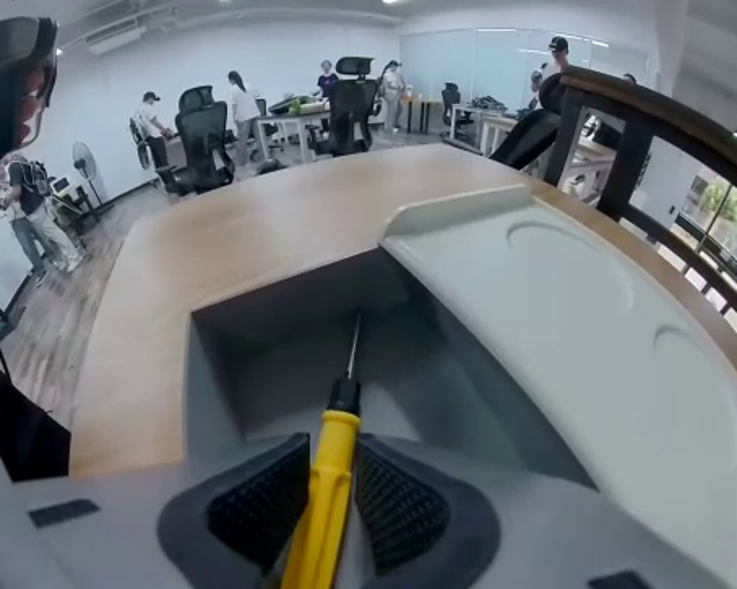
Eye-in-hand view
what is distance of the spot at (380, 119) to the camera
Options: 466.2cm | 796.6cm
466.2cm
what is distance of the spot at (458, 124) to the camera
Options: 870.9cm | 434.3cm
434.3cm
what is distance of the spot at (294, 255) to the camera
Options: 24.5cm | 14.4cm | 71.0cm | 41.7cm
24.5cm
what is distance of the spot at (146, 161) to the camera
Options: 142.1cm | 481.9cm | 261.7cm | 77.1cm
261.7cm
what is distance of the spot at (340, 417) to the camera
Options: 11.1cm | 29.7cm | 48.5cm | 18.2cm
11.1cm
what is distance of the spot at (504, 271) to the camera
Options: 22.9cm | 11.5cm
11.5cm
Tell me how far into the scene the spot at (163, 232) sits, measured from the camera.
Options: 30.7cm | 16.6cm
30.7cm
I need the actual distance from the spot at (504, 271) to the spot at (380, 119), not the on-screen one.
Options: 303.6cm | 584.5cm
584.5cm
